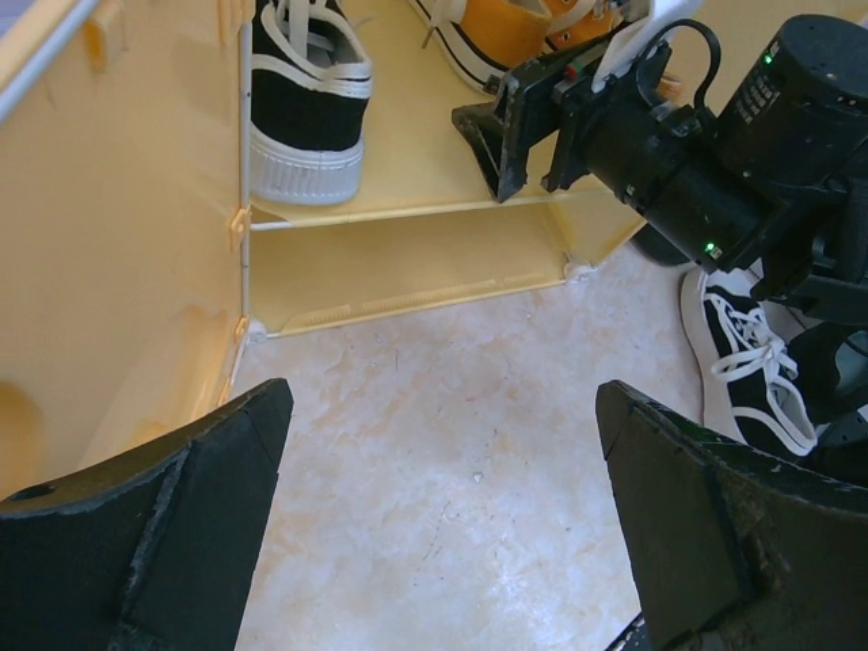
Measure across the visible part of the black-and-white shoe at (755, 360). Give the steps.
Actual span ≈ 8.6 cm
Edges: (702, 375), (786, 352)
Span in the image = √((786 − 702)² + (375 − 352)²) = 87 px
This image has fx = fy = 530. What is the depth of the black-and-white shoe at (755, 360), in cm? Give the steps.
Distance from the camera = focal length × actual span / span in the image = 530 × 8.6 / 87 = 52.4 cm
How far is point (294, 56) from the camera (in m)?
0.271
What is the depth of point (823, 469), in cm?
52.9
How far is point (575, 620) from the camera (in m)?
0.413
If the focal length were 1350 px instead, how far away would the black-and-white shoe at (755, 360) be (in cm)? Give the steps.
Distance from the camera = focal length × actual span / span in the image = 1350 × 8.6 / 87 = 133.4 cm
